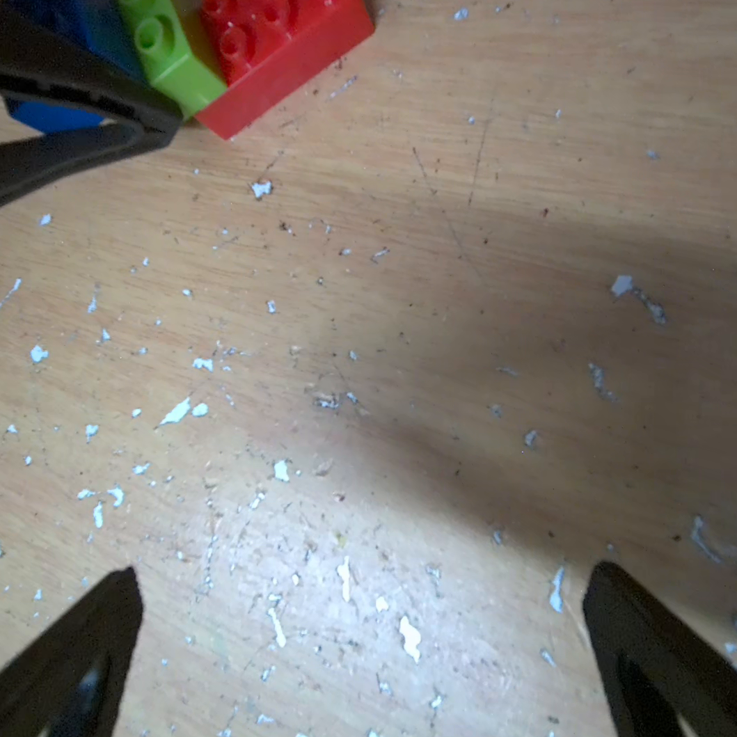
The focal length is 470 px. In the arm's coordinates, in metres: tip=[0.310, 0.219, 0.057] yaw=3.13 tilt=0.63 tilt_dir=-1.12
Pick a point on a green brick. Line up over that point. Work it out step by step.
Green brick: at (172, 46)
Going straight down, the gripper lands at: (403, 520)
Offset right in the image ≈ -0.059 m
Offset up in the image ≈ 0.130 m
Image right, in the arm's axes = (cos(yaw), sin(yaw)) = (cos(3.13), sin(3.13)) = (-1.000, 0.012)
Image up, in the arm's axes = (-sin(yaw), cos(yaw)) = (-0.012, -1.000)
Move = offset right × image right + offset up × image up = -0.059 × (-1.000, 0.012) + 0.130 × (-0.012, -1.000) = (0.057, -0.131) m
Goal = tip + move = (0.310, 0.219) + (0.057, -0.131) = (0.367, 0.088) m
Distance to move = √(0.057² + (-0.131)²) = 0.143 m
Already lined up (within 0.02 m)? 0.143 ≥ 0.02, so no
